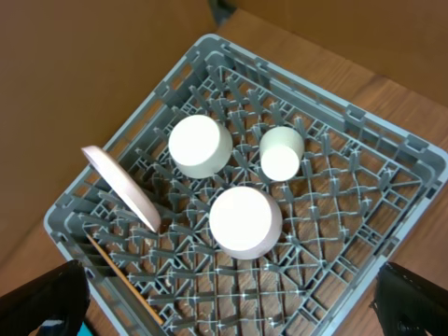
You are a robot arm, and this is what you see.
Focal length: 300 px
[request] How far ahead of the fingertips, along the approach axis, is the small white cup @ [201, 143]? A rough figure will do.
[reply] Ignoring sideways offset, the small white cup @ [201, 143] is ahead of the fingertips along the tool axis by 0.43 m.
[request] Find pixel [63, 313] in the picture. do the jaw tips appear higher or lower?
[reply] In the picture, the jaw tips appear higher than pixel [63, 313].
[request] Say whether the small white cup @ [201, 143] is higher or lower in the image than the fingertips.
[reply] In the image, the small white cup @ [201, 143] appears higher than the fingertips.
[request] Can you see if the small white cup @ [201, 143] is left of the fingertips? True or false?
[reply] True
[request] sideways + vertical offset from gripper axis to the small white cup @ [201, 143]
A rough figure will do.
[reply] To center the small white cup @ [201, 143] on the tool axis, the gripper moves 0.05 m left and 0.11 m down.
